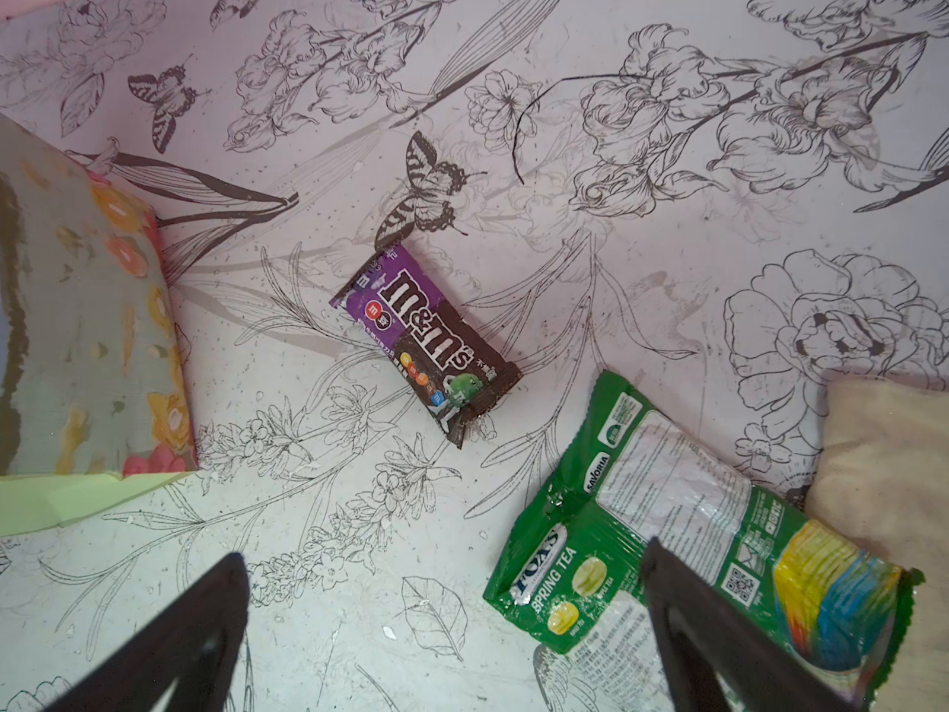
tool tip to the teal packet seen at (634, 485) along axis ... 0.09 meters
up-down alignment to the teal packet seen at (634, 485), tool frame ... 0.06 meters down
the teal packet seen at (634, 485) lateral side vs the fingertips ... right
